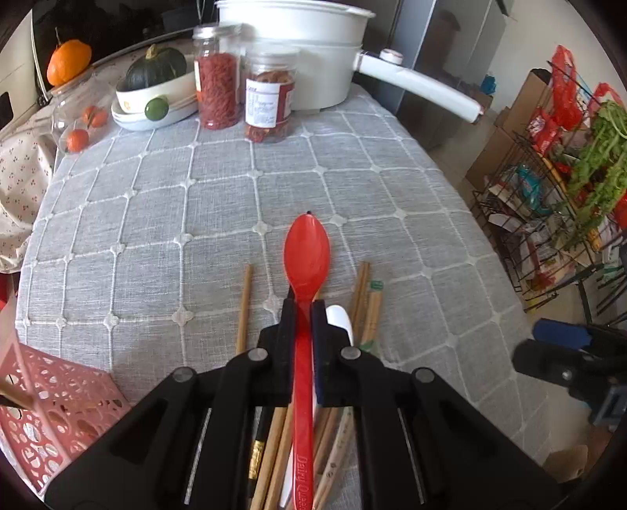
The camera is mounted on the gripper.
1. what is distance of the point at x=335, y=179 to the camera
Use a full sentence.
The point at x=335, y=179 sits 10.0 inches from the camera.
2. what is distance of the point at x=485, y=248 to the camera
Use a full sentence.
The point at x=485, y=248 sits 9.1 inches from the camera.
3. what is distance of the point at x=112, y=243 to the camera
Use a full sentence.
The point at x=112, y=243 sits 7.0 inches from the camera.
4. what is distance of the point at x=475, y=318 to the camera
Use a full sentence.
The point at x=475, y=318 sits 7.2 inches from the camera.
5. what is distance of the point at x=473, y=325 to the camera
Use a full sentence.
The point at x=473, y=325 sits 7.1 inches from the camera.
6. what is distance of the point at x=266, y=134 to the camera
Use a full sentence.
The point at x=266, y=134 sits 10.4 inches from the camera.
